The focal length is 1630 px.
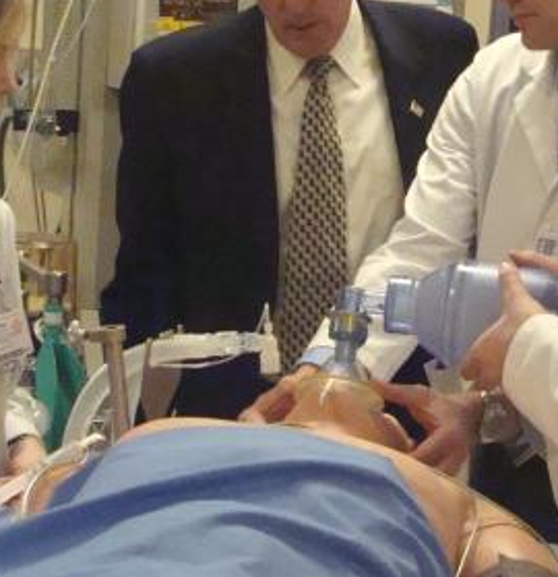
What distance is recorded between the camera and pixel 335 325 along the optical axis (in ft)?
7.73

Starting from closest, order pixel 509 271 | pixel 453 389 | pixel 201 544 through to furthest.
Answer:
pixel 201 544
pixel 509 271
pixel 453 389

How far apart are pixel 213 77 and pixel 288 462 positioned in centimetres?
138

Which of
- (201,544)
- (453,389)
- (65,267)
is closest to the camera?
(201,544)

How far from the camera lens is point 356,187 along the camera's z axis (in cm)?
290

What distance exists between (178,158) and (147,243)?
0.18 m

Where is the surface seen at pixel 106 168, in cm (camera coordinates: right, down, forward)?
(-39, -27, 371)

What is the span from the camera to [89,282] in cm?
392

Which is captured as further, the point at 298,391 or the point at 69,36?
the point at 69,36

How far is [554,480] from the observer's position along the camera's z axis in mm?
2164

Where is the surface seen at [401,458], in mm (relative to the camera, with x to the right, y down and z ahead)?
(156, 215, 2061)

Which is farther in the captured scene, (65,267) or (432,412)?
(65,267)

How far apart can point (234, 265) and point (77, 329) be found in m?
0.50

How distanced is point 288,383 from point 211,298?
2.23 feet

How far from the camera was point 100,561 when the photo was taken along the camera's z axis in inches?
60.5

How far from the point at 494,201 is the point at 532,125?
0.13m

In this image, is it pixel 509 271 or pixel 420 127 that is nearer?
pixel 509 271

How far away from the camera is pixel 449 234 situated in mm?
2612

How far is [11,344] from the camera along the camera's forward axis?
7.29 feet

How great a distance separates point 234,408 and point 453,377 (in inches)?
18.9

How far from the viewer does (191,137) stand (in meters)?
2.93

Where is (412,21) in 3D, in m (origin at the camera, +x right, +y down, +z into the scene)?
(0.25, -0.50, 3.05)

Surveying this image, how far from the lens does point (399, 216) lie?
9.62 ft
